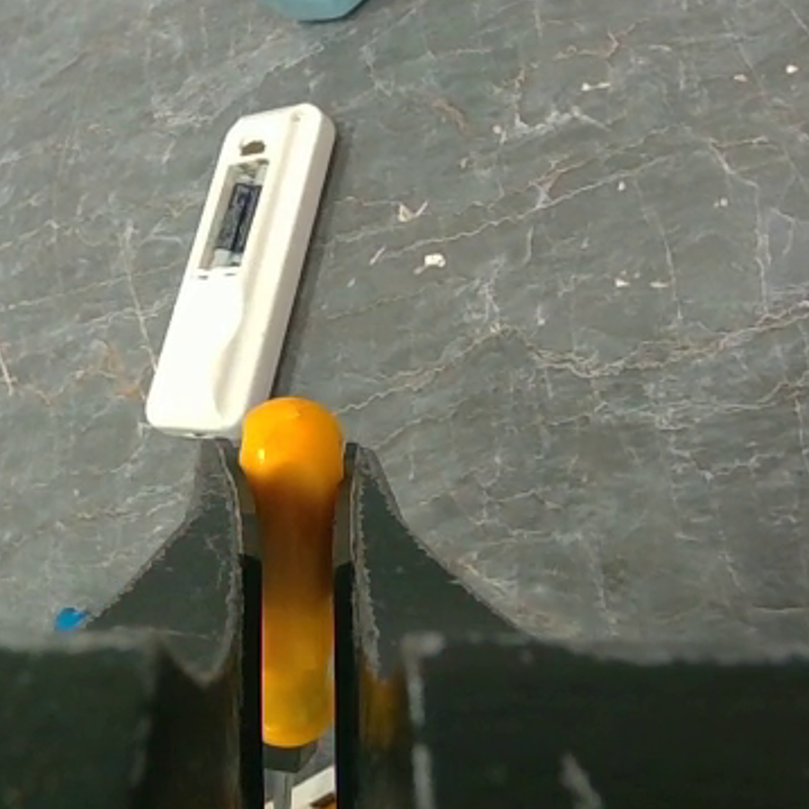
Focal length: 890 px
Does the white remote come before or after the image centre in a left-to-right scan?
Before

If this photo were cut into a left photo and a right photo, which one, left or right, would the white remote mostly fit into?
Left

